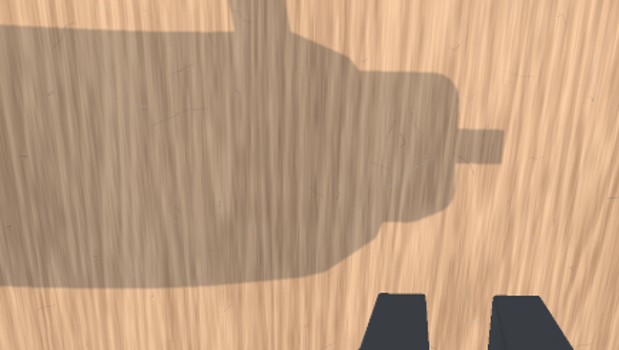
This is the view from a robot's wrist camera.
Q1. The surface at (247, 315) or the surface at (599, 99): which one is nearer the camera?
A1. surface at (599, 99)

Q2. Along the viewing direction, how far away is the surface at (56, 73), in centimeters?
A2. 20.2

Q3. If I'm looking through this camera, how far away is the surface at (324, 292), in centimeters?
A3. 21.5

